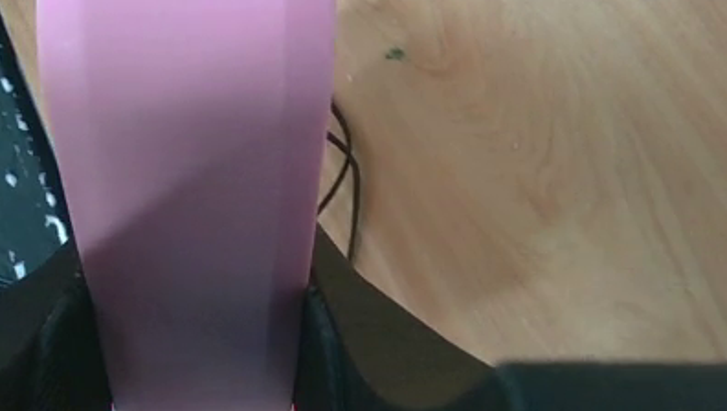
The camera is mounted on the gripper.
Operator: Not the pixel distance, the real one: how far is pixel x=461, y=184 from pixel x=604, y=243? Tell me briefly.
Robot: I get 4.2cm.
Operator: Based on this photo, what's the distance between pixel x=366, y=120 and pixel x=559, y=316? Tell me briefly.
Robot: I get 7.9cm.
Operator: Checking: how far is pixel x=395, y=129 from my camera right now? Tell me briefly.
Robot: Looks like 24.6cm.
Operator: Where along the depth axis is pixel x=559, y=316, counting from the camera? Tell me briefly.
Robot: Maybe 23.0cm.
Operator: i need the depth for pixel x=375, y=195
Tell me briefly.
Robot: Close to 25.2cm.
